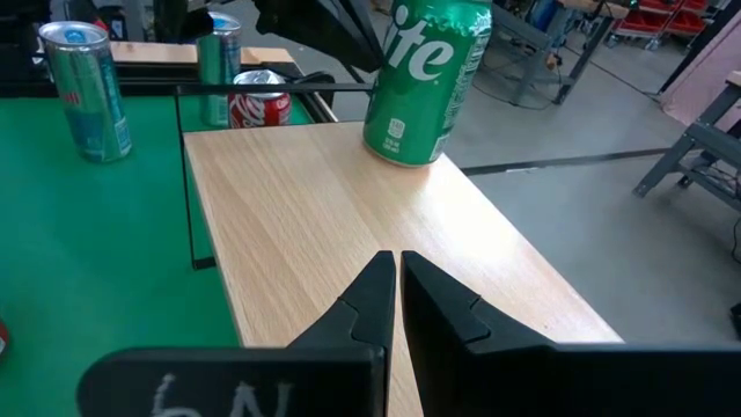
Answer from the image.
**Consider two claims. First: the green sprite can near column 438, row 30 is farther from the lens than the red can near column 261, row 109. Second: the red can near column 261, row 109 is farther from the lens than the green sprite can near column 438, row 30. Which one is wrong, the second claim or the first claim?**
the first claim

**With one ping from a sonar on the camera, would it pick up the echo off the green sprite can near column 438, row 30 before the one off the red can near column 261, row 109?**
yes

